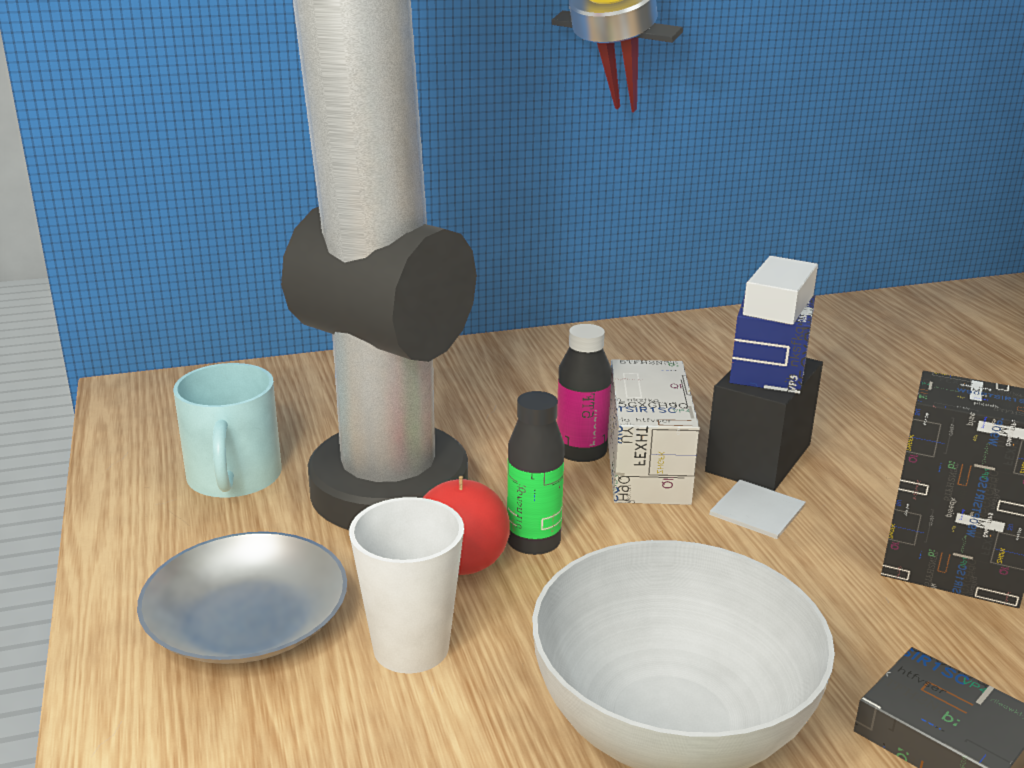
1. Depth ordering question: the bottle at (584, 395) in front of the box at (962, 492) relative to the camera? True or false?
false
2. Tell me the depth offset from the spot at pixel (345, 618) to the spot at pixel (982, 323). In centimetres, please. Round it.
approx. 48 centimeters
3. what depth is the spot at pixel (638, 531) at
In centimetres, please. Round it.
approx. 88 centimeters
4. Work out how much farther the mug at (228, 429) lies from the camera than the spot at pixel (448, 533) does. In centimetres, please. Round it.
approx. 16 centimeters
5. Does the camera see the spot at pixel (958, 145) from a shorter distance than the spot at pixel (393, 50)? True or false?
false
